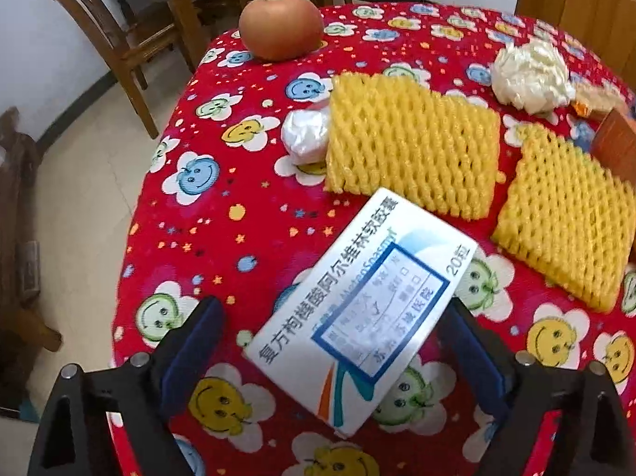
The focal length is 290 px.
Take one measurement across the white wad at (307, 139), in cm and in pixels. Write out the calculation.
True size: about 2.7 cm
Edge pixels: (303, 109), (310, 163)
Apparent size = sqrt((310 - 303)^2 + (163 - 109)^2) = 54 px
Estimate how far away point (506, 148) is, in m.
0.15
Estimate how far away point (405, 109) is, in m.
0.12
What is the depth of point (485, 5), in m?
1.14
